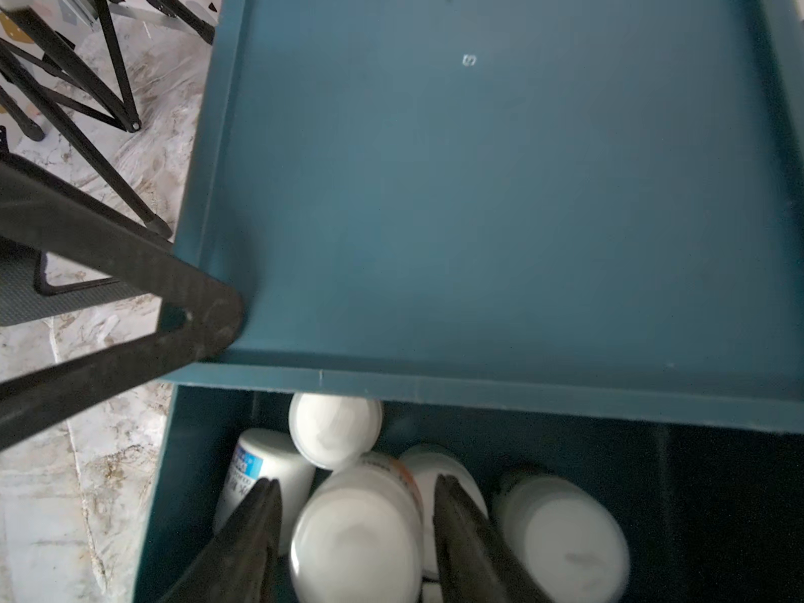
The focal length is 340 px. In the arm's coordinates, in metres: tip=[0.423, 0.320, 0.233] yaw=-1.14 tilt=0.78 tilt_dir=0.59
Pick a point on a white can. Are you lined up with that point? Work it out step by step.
White can: pixel (356, 547)
Going straight down, the gripper lands at: (359, 493)
Error right in the image: about 0.000 m
Error up in the image: about -0.009 m
Image right, in the arm's axes = (cos(yaw), sin(yaw)) = (cos(-1.14), sin(-1.14)) = (0.418, -0.909)
Image up, in the arm's axes = (-sin(yaw), cos(yaw)) = (0.909, 0.418)
Move = error right * image right + error up * image up = 0.000 * (0.418, -0.909) + (-0.009) * (0.909, 0.418) = (-0.008, -0.004) m
New position = tip + move = (0.423, 0.320) + (-0.008, -0.004) = (0.415, 0.316) m
Distance to move = sqrt((-0.008)^2 + (-0.004)^2) = 0.009 m
Lined up (within 0.02 m)? 0.009 < 0.02, so yes
